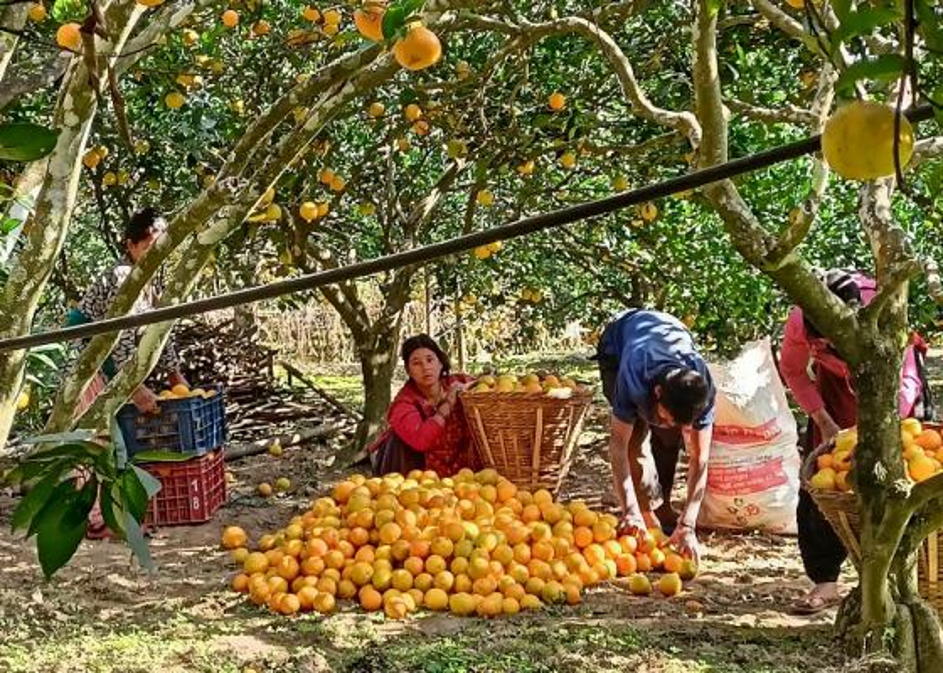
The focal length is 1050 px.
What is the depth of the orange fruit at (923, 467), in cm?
364.6
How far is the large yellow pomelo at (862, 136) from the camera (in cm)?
100.6
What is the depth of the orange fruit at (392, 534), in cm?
465.2
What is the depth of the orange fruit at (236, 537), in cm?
536.7
